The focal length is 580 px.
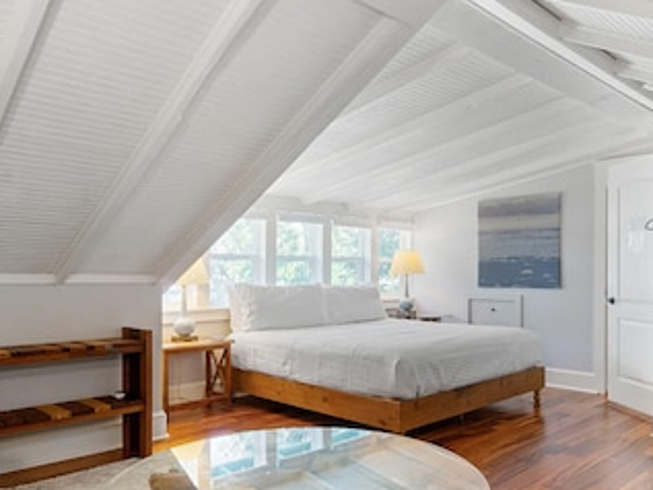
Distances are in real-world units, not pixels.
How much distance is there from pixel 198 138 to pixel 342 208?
3947 millimetres

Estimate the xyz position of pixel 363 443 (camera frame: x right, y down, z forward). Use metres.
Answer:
(0.18, 0.92, 2.60)

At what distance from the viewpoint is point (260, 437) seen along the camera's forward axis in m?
2.78

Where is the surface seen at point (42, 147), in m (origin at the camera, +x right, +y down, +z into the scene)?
(-1.22, -0.41, 2.67)

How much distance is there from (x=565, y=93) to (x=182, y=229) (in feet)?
8.38

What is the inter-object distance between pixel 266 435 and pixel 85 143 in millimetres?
1594

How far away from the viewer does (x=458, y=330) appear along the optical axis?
486 centimetres

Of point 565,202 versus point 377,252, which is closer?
point 565,202

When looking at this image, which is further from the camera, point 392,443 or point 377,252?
point 377,252

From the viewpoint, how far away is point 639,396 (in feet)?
15.2

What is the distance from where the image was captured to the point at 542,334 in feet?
19.6

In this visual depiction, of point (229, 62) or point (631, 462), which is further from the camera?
point (631, 462)

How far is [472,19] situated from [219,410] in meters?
3.61

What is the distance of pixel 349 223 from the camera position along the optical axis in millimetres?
6900

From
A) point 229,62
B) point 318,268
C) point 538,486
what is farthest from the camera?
point 318,268

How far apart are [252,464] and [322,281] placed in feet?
14.0

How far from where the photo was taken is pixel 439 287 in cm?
709

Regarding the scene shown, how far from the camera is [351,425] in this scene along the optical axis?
432cm

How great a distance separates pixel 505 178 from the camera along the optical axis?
20.5ft

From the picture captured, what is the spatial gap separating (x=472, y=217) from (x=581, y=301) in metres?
1.65

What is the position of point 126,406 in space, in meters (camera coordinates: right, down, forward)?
(-1.20, 0.99, 3.56)

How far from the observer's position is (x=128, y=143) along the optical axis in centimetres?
281

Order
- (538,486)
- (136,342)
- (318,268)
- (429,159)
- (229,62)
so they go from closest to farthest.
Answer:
(229,62) < (538,486) < (136,342) < (429,159) < (318,268)
